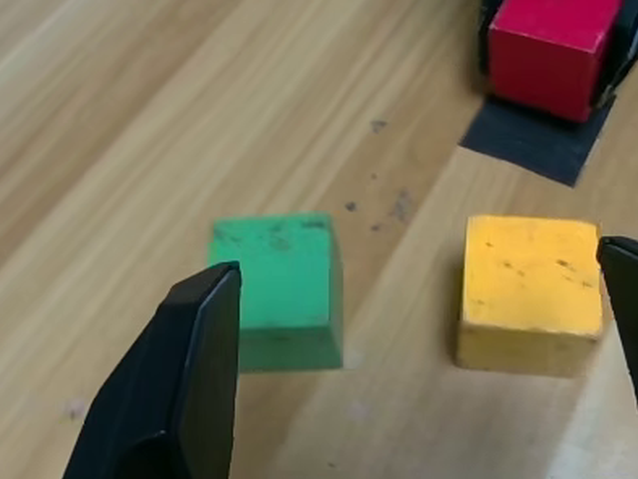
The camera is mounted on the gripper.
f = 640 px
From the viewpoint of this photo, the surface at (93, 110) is 30 cm away.
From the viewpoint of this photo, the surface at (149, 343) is 9 cm away.
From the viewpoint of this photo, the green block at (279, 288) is 20 cm away.
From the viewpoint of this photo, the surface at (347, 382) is 22 cm away.
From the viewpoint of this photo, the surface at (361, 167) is 26 cm away.
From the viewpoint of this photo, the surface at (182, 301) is 10 cm away.
